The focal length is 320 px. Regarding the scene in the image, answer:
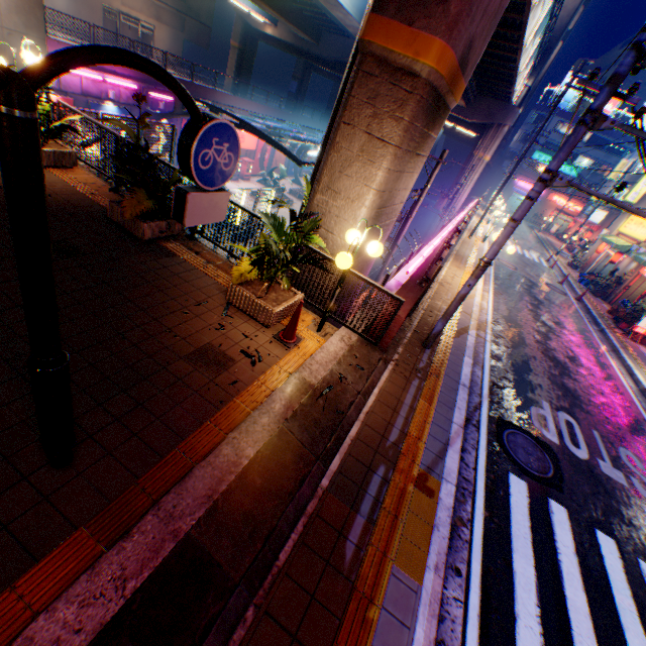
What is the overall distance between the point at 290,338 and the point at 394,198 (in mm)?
4160

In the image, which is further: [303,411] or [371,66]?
[371,66]

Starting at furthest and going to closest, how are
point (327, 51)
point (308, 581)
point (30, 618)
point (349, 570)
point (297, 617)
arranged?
point (327, 51), point (349, 570), point (308, 581), point (297, 617), point (30, 618)

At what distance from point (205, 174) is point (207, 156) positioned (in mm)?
134

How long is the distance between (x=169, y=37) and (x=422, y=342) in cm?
5438

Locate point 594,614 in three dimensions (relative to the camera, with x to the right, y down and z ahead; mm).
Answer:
(3612, 3881, 4305)

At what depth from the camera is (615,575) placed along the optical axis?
491cm

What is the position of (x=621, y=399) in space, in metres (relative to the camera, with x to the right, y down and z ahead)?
(9.52, 2.43, 10.31)

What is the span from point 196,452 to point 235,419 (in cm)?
65

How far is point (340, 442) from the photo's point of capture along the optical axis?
475 centimetres

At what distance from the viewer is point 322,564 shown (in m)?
3.42

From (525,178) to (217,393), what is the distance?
2692 inches

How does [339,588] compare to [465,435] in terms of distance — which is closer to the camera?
[339,588]

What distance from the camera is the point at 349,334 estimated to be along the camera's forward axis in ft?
21.9

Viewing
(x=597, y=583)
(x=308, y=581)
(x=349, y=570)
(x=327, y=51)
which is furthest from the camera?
(x=327, y=51)

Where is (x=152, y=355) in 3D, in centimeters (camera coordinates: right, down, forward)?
(-238, 46, 453)

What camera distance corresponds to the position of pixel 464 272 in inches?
580

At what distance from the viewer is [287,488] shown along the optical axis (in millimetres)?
3832

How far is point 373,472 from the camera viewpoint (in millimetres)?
4543

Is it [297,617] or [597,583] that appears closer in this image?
[297,617]

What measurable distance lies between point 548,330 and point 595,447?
6.81 m

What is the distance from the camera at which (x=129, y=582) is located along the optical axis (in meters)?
2.60

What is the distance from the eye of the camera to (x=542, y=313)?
583 inches
